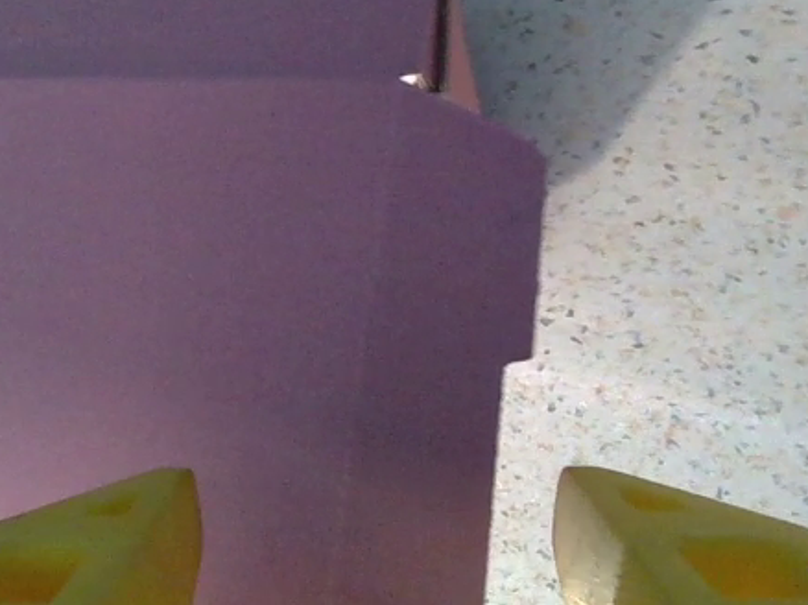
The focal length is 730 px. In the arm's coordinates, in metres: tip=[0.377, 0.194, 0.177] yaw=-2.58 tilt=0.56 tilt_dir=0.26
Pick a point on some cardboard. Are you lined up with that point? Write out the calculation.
Cardboard: pixel (54, 288)
Spot straight below the gripper: (434, 440)
Gap right in the picture ≈ -0.070 m
Gap up in the picture ≈ 0.015 m
Picture right, in the arm's axes = (cos(yaw), sin(yaw)) = (cos(-2.58), sin(-2.58)) = (-0.846, -0.533)
Picture up, in the arm's axes = (-sin(yaw), cos(yaw)) = (0.533, -0.846)
Move = gap right × picture right + gap up × picture up = -0.070 × (-0.846, -0.533) + 0.015 × (0.533, -0.846) = (0.067, 0.025) m
New position = tip + move = (0.377, 0.194) + (0.067, 0.025) = (0.444, 0.219) m
Length of the move = √(0.067² + 0.025²) = 0.072 m
Lined up (within 0.02 m)? 0.072 ≥ 0.02, so no
